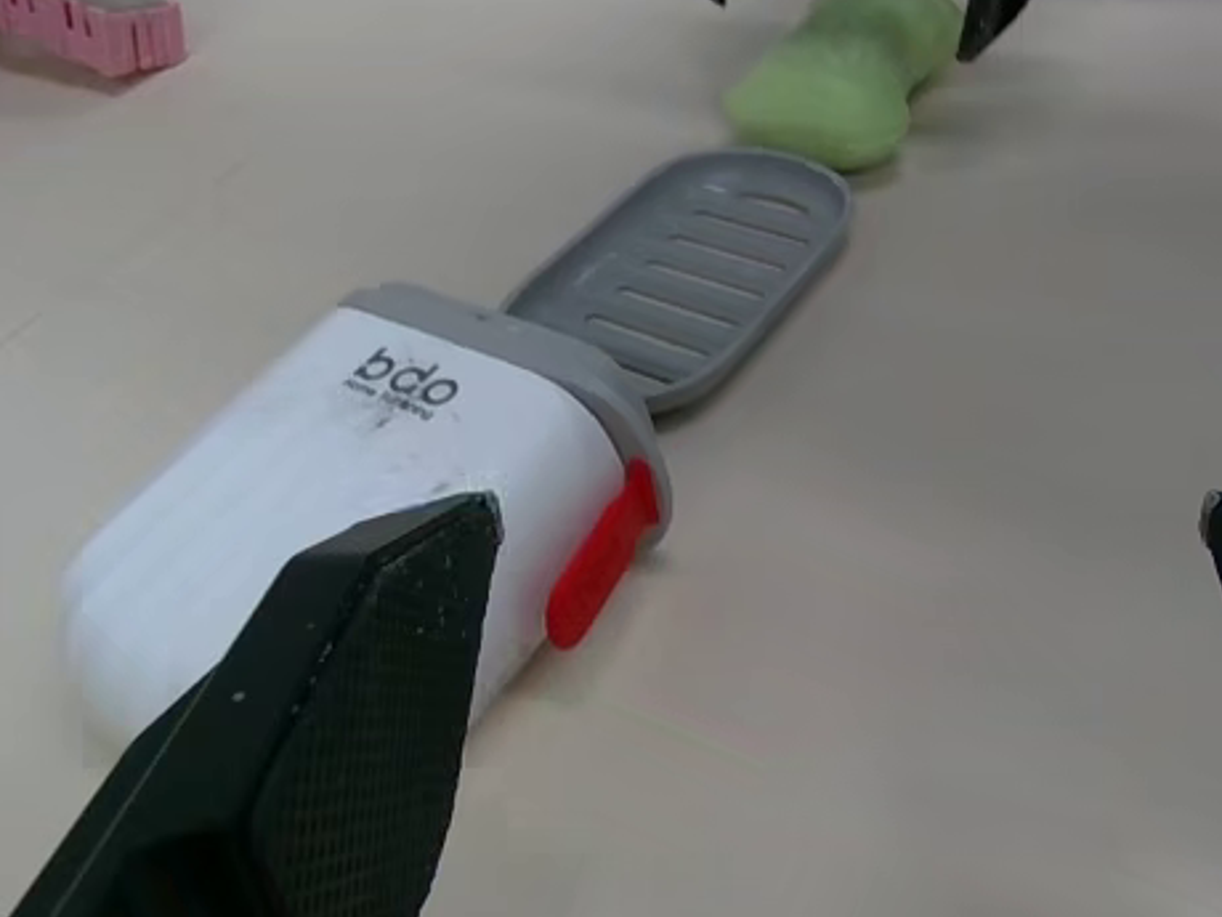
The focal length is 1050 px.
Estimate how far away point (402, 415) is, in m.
0.164
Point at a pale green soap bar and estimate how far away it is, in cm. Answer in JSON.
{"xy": [830, 91], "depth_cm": 26.9}
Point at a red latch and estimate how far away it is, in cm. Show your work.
Position in the image: (630, 516)
Opposite edges: (552, 641), (653, 478)
Size in pixels = sqrt((653 - 552)^2 + (641 - 478)^2) = 192 px
Physical size: about 3.1 cm
Depth = focal length * physical size / size in pixels = 1050 * 3.1 / 192 = 17.0 cm
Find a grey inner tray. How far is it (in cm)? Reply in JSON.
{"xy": [684, 277], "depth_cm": 24.2}
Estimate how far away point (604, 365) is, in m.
0.174
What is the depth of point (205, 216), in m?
0.285
